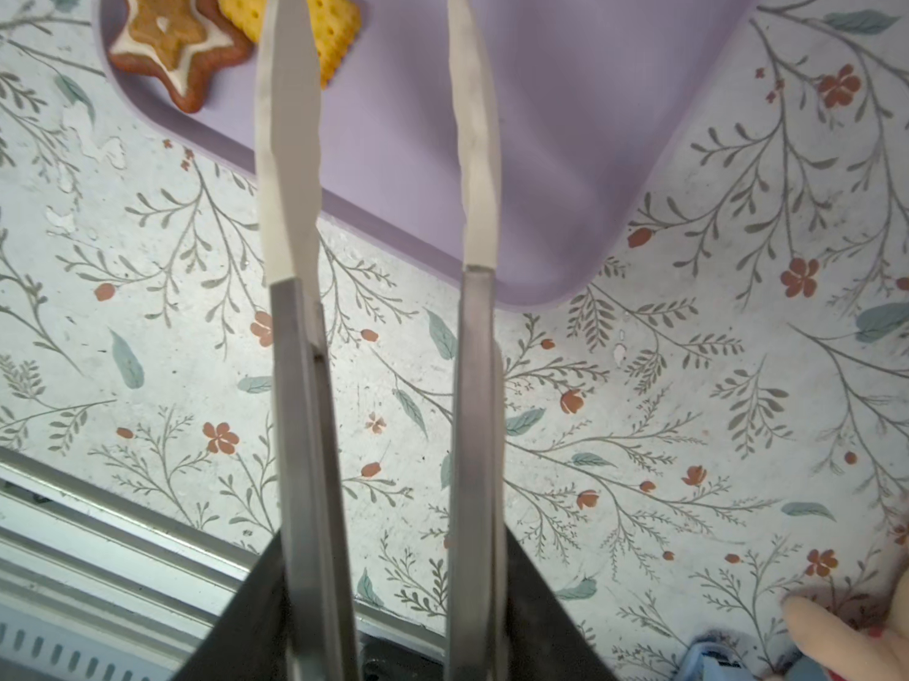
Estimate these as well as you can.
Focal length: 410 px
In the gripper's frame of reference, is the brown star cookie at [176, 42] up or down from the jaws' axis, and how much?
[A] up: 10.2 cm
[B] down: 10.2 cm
A
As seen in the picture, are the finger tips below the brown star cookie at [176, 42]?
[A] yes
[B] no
A
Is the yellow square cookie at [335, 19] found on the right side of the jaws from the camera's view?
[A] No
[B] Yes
A
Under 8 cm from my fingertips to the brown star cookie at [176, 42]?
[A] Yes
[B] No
B
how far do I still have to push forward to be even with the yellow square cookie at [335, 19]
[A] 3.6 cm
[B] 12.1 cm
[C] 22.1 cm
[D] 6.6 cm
B
